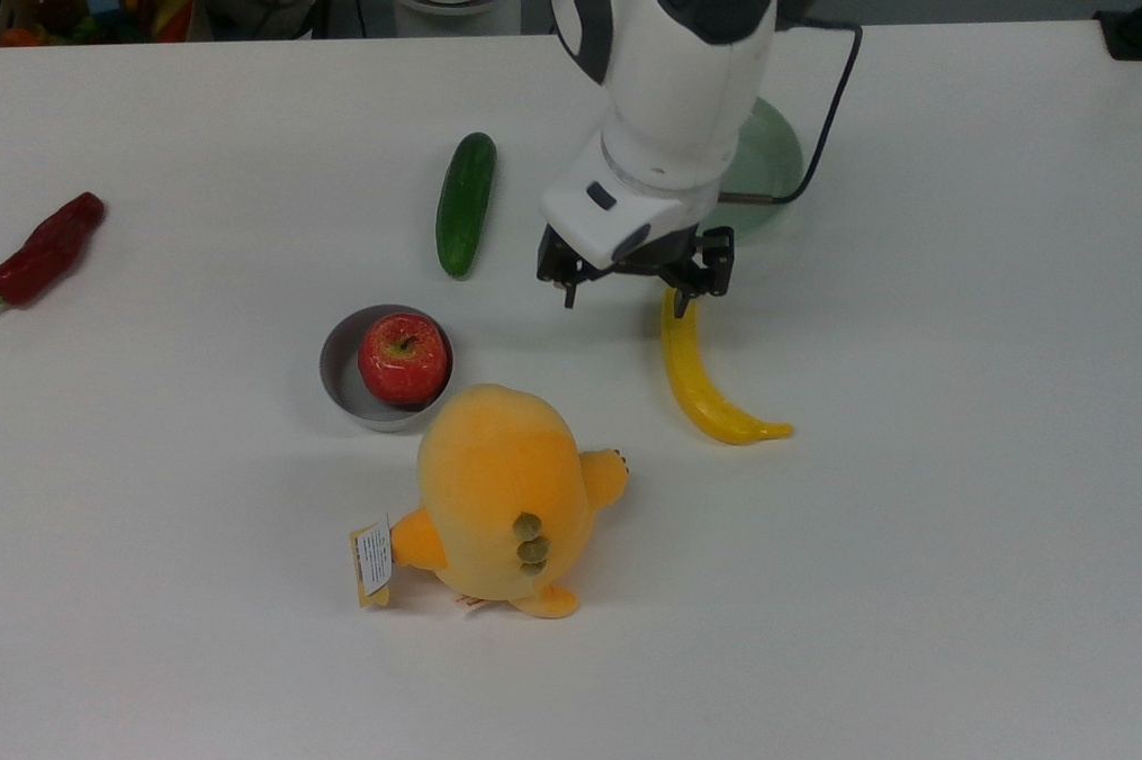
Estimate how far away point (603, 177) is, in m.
0.65
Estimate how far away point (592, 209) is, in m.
0.64
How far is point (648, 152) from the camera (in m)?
0.61
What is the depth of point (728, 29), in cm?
52.7
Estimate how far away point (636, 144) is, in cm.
61.2
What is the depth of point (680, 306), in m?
0.82
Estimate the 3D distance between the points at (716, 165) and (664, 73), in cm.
9.2
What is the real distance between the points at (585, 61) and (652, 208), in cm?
9.9
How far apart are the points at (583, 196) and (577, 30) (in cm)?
10.0
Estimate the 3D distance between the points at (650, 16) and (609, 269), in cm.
25.6
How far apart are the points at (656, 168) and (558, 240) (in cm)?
14.3
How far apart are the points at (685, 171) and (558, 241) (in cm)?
15.2
